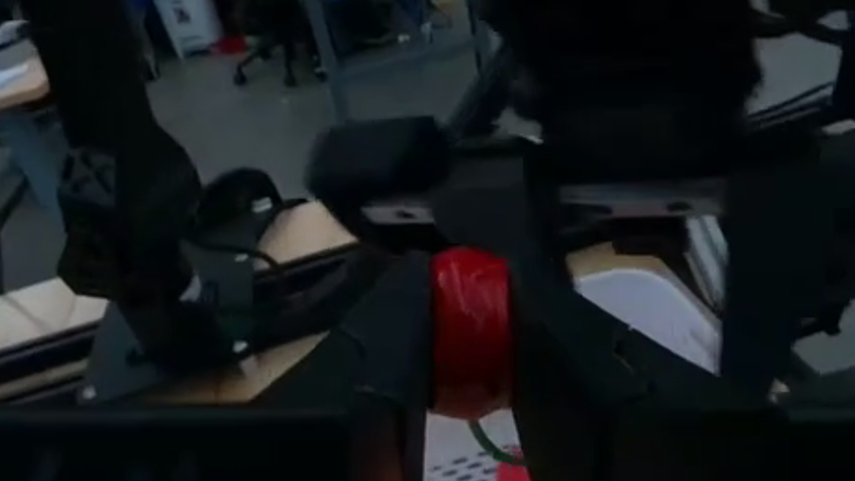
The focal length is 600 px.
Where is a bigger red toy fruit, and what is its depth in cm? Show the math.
Position in the image: (472, 329)
Endpoints: (470, 247), (472, 418)
Size in pixels = √((472 − 470)² + (418 − 247)²) = 171 px
True size ≈ 2.7 cm
Distance = focal length × true size / size in pixels = 600 × 2.7 / 171 = 9.5 cm
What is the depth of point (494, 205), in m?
0.157
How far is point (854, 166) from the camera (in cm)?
13.3
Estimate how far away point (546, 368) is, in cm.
7.7
